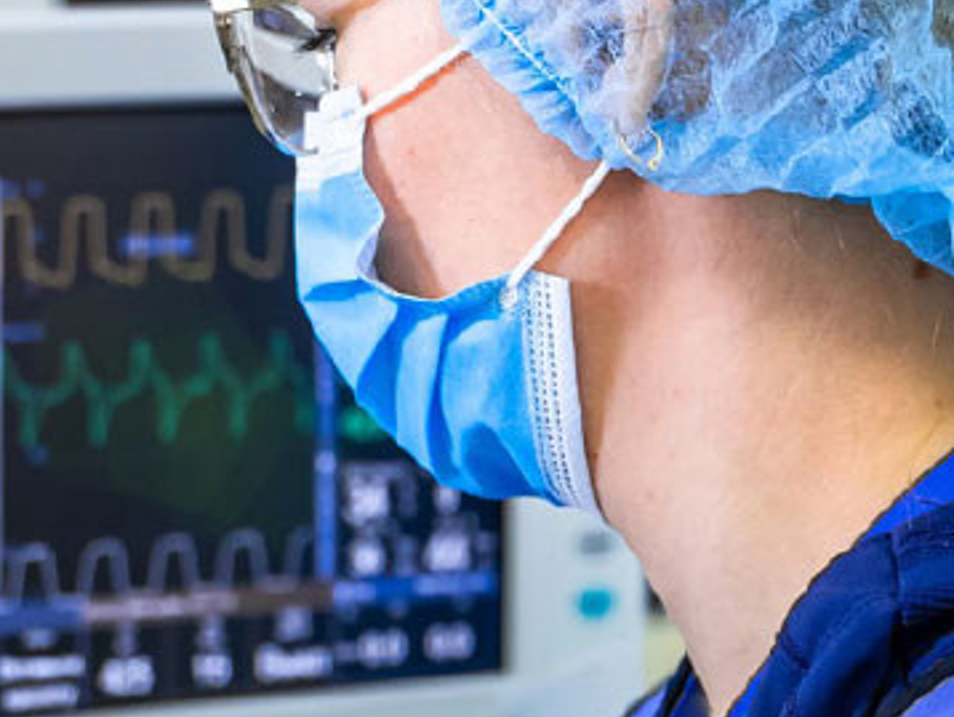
the eyeglasses z distance from camera (metres): 1.21
closer one (the vital signs monitor seen at column 70, row 505, the blue face mask): blue face mask
